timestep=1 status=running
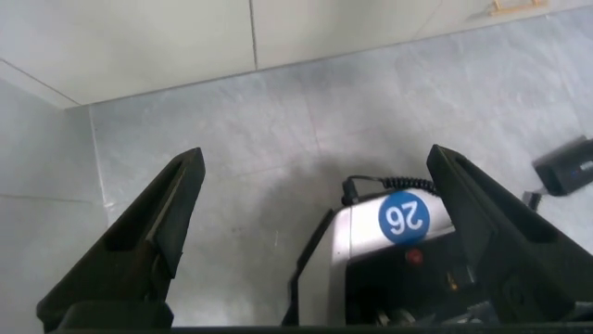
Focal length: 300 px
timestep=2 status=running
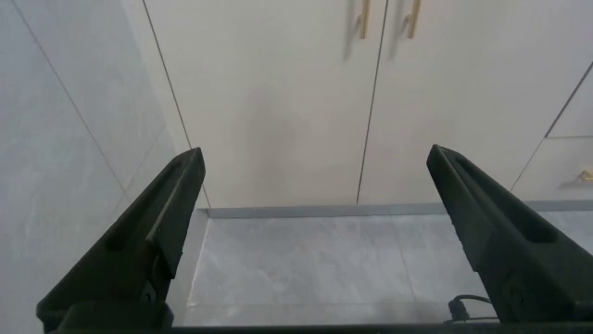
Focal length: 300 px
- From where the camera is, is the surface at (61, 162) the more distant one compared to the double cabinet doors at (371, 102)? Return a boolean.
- False
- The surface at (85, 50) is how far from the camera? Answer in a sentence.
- The surface at (85, 50) lies at roughly 15.7 inches from the camera.
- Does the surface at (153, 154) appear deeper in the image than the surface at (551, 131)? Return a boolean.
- False
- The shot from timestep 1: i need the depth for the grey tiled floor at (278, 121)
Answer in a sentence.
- The grey tiled floor at (278, 121) appears at a camera distance of 31.4 inches.
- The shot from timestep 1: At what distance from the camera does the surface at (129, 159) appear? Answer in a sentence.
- From where the picture was taken, the surface at (129, 159) is about 29.4 inches away.
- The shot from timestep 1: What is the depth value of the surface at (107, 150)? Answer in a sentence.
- The distance between the lens and the surface at (107, 150) is 29.3 inches.
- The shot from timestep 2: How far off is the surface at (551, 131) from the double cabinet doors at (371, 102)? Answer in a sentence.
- The estimated distance from the surface at (551, 131) to the double cabinet doors at (371, 102) is 17.0 inches.
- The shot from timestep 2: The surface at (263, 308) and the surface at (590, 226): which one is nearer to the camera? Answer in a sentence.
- In the depth comparison of the surface at (263, 308) and the surface at (590, 226), the closer one is the surface at (263, 308).
